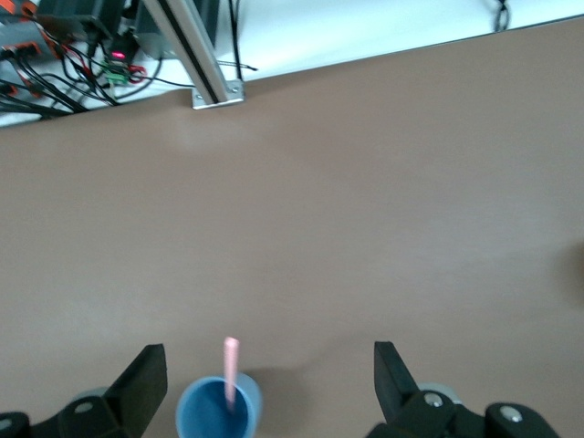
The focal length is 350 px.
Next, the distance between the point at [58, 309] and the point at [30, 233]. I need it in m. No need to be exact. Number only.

0.13

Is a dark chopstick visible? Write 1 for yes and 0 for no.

0

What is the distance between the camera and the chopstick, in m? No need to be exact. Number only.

0.34

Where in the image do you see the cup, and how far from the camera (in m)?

[220, 409], 0.40 m

